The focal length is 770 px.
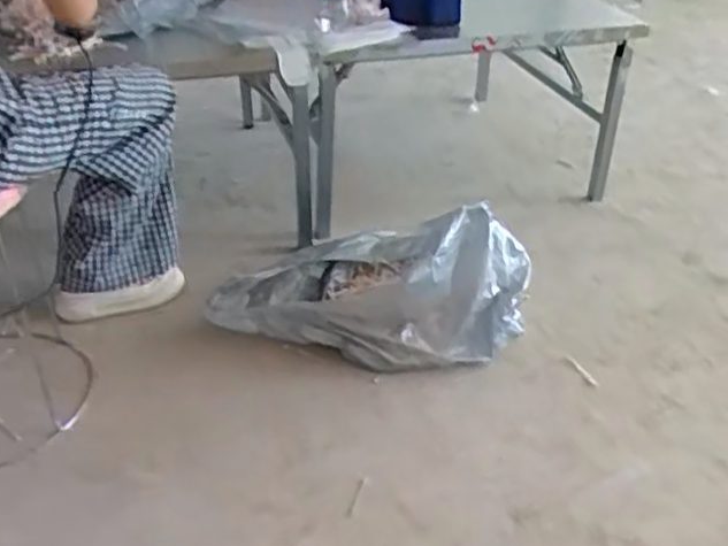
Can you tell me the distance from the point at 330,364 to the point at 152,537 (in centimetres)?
45.1

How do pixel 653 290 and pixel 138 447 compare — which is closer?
pixel 138 447

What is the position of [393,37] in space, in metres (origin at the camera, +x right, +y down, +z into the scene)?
(0.063, -0.500, 1.628)

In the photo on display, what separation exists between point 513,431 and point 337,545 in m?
0.364

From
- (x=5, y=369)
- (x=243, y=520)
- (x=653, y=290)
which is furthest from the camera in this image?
(x=653, y=290)

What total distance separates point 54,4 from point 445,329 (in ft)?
3.138

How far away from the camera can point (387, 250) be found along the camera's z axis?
1585mm

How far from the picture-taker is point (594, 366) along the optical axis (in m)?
1.428

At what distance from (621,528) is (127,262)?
1.012 meters

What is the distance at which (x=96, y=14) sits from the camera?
1.410 m

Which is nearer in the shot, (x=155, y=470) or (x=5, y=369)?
(x=155, y=470)

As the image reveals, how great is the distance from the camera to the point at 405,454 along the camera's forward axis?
50.31 inches

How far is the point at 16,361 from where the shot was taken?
137.9 centimetres

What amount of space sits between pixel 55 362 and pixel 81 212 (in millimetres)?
279

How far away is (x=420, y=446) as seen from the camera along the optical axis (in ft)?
4.238

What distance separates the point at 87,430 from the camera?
50.32 inches

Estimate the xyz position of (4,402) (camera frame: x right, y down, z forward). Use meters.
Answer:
(-0.637, 0.230, 1.375)

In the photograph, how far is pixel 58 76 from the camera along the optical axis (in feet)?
3.918

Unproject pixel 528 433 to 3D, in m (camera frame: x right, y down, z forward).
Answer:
(0.277, 0.271, 1.307)

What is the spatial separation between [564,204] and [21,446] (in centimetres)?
129.2

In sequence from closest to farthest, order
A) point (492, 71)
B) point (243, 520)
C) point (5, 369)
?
point (243, 520), point (5, 369), point (492, 71)

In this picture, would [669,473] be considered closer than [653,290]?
Yes

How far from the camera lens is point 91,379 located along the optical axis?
1.413 m
